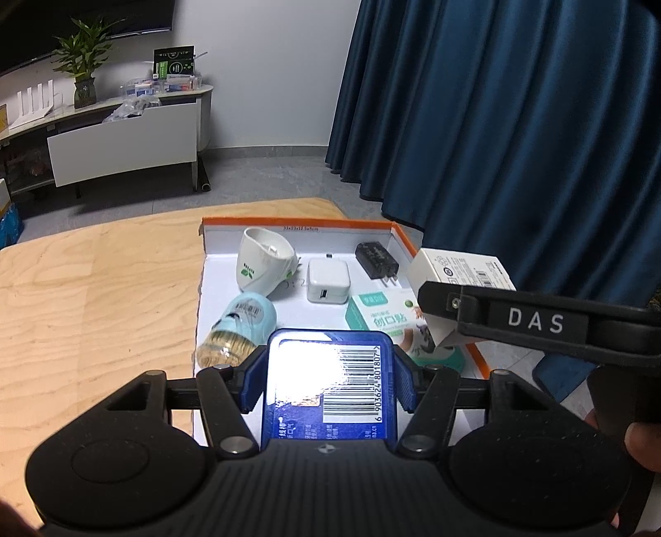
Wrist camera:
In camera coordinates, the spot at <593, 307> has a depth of 2.7 in.
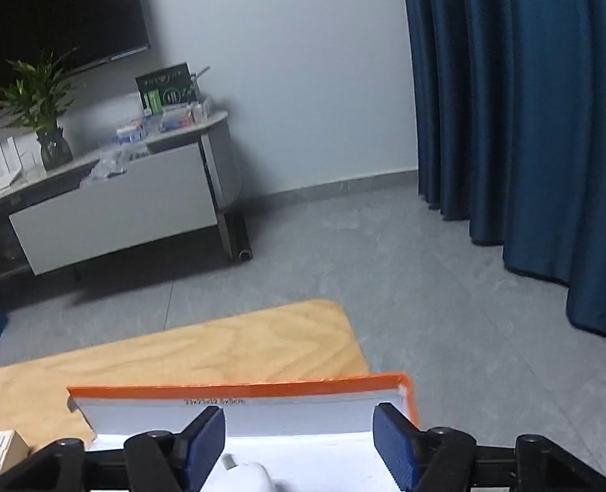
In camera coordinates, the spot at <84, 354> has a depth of 14.1 in.
